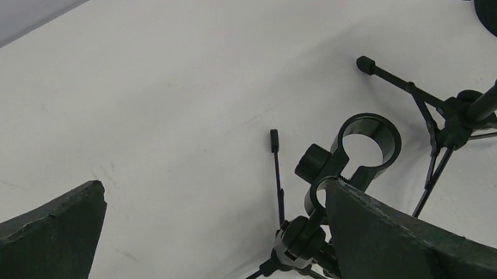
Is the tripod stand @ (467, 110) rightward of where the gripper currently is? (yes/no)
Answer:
Yes
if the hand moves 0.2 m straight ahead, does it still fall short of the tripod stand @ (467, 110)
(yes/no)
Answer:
No
